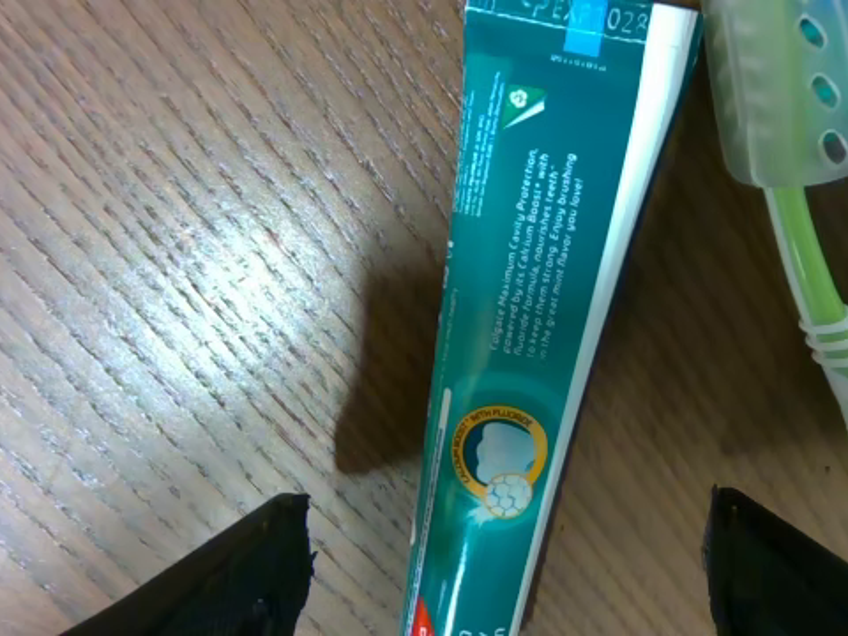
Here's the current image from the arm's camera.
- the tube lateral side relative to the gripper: right
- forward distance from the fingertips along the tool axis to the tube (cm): 2
